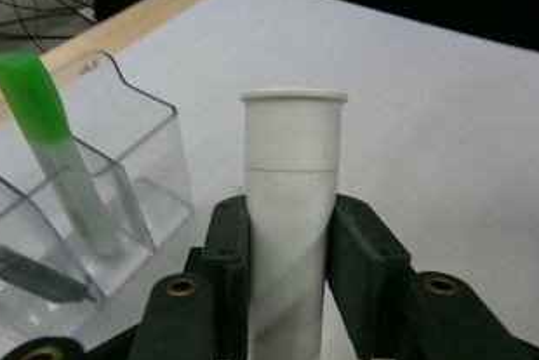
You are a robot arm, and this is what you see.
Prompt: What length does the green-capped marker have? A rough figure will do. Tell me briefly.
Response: About 11 centimetres.

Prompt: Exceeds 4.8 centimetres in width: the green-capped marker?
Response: no

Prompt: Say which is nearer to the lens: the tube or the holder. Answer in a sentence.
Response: Pretty sure it's the tube.

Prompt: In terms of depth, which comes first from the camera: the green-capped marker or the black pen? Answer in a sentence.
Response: The black pen sits closer.

